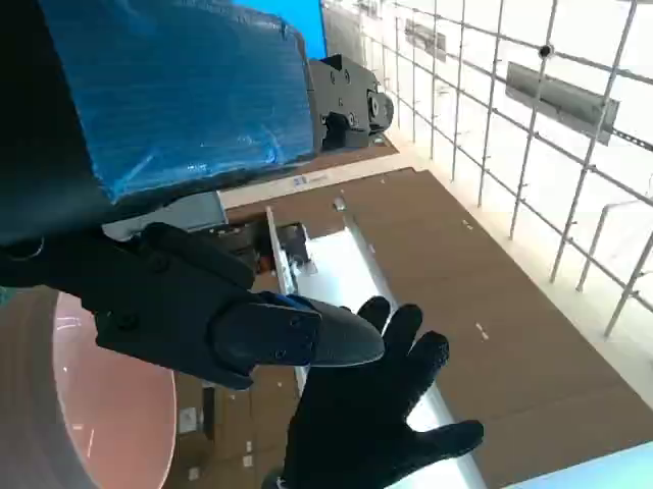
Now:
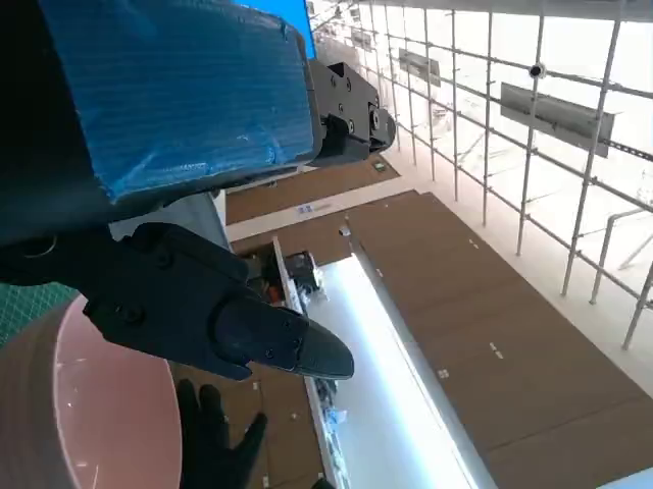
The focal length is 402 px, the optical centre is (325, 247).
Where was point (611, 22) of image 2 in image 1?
[628, 4]
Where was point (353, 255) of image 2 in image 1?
[346, 229]
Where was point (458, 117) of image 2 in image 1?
[461, 95]
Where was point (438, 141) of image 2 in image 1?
[439, 118]
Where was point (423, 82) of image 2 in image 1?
[429, 56]
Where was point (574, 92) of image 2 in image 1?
[582, 76]
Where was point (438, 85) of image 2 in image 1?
[443, 60]
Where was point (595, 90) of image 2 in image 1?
[604, 75]
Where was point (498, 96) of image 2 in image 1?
[504, 75]
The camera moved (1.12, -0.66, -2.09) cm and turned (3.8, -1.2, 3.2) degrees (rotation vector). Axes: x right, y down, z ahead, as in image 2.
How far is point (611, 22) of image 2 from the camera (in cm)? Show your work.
In image 1: (628, 4)
Lens distortion: small
Corrected for the turn = (628, 4) rotated by (-3.8, 1.2, -3.2) degrees = (616, 20)
Parallax in x = 616 - 611 = 5 px, too small to triangulate
Estimated depth ~ 233.6 cm
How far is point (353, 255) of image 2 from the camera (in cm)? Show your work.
In image 1: (346, 229)
Lens distortion: small
Corrected for the turn = (346, 229) rotated by (-3.8, 1.2, -3.2) degrees = (354, 254)
Parallax in x = 354 - 353 = 1 px, too small to triangulate
Estimated depth ~ 357.5 cm
